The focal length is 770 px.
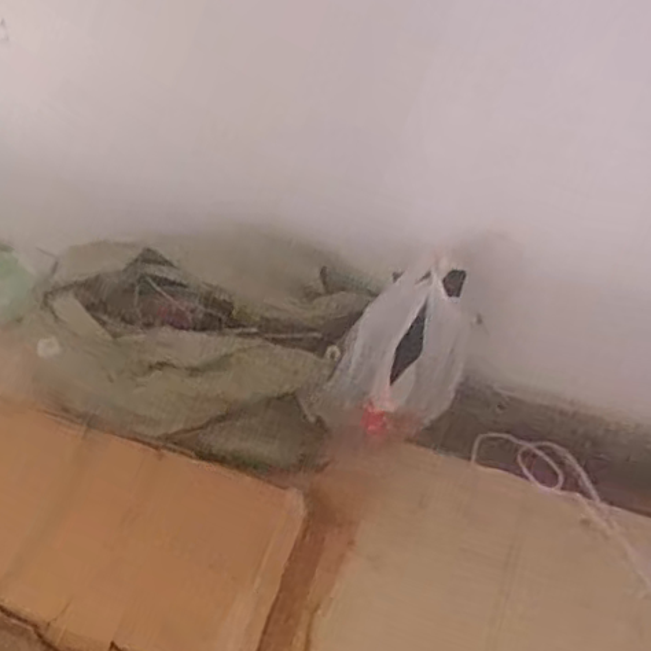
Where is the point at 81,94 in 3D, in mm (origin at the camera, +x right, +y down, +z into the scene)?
(-519, -485, 1621)

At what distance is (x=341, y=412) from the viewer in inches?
58.99

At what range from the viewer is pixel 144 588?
1240 millimetres

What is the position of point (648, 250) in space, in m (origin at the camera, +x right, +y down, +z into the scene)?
(0.571, -0.125, 1.548)

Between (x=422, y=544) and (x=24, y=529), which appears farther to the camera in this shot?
(x=422, y=544)

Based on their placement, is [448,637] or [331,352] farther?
[331,352]

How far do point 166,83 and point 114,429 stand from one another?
0.698m

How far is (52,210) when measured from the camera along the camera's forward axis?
74.97 inches

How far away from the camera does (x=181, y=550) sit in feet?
4.292

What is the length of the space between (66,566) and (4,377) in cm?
47.0

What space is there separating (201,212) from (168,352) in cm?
54.8

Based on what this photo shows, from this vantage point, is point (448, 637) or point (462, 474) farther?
point (462, 474)

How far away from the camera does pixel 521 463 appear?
1.540 metres

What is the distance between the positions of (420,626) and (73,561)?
62.5cm

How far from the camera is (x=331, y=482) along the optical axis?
144.2 centimetres

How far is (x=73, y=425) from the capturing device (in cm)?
148.7

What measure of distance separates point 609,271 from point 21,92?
1.258 meters

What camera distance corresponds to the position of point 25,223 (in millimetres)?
1945

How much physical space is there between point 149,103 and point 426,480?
942 mm

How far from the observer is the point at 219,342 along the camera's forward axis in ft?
4.643

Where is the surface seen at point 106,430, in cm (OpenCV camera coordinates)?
(-45.4, 21.8, 152.7)
